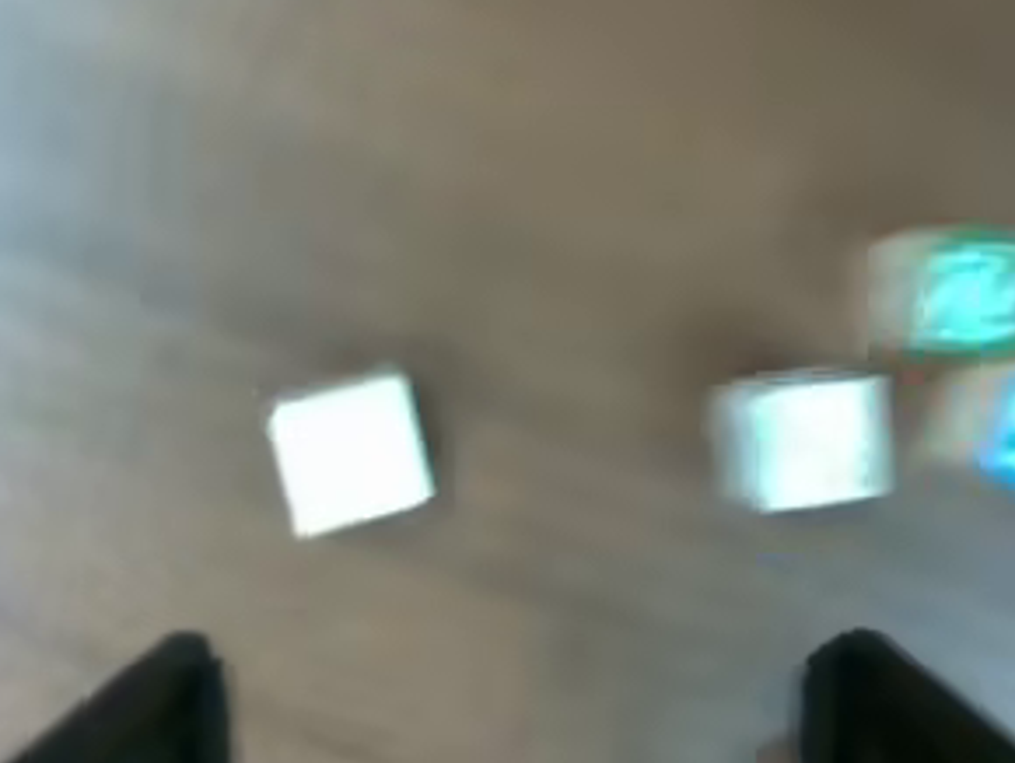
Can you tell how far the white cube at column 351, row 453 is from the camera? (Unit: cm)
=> around 27.7 cm
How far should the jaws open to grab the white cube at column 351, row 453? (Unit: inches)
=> around 1.4 in
